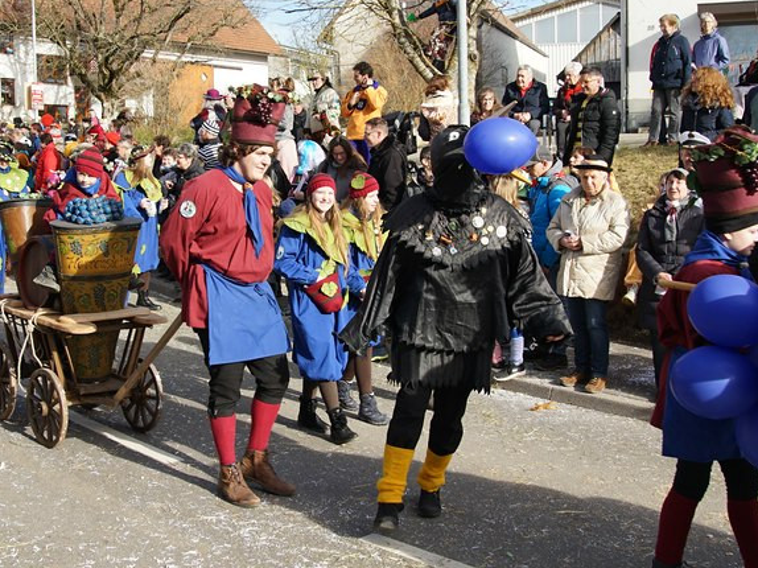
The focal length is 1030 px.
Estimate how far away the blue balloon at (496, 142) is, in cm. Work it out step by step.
Opposite edges: (463, 145), (538, 145)
True size ≈ 33.4 cm
Apparent size = 538 - 463 = 75 px
Depth = focal length * true size / apparent size = 1030 * 33.4 / 75 = 458.7 cm
